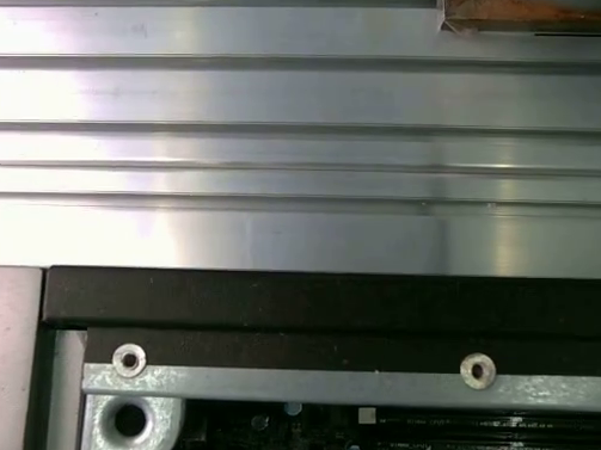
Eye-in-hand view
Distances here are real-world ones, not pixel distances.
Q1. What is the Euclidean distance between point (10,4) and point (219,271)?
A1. 27.6 centimeters

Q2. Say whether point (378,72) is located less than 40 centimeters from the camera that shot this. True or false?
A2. true

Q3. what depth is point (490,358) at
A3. 7.0 centimeters

